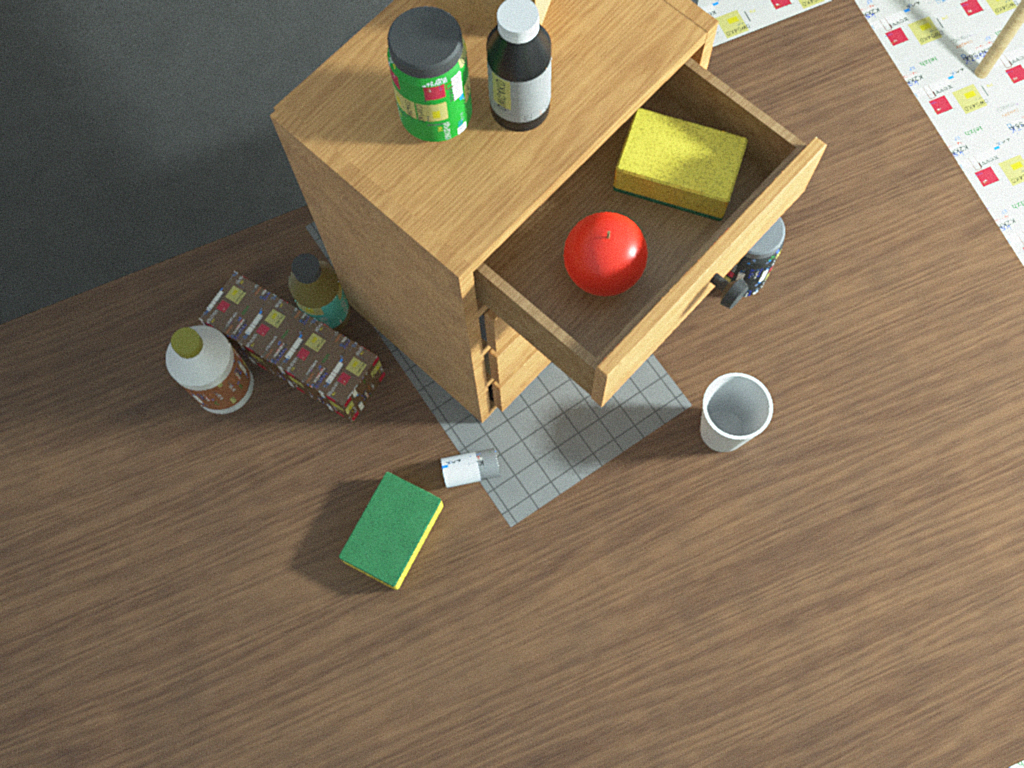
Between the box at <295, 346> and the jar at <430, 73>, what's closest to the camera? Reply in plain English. Between the jar at <430, 73> and the box at <295, 346>, the nearer to the camera turns out to be the jar.
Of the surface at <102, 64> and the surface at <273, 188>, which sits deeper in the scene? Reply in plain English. When the surface at <102, 64> and the surface at <273, 188> are compared by camera distance, the farther is the surface at <273, 188>.
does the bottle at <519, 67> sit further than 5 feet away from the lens no
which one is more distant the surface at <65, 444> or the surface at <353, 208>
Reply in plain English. Depth comparison of the surface at <65, 444> and the surface at <353, 208>: the farther is the surface at <65, 444>.
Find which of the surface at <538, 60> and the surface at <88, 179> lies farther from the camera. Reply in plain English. In this photo, of the surface at <538, 60> and the surface at <88, 179>, the more distant one is the surface at <88, 179>.
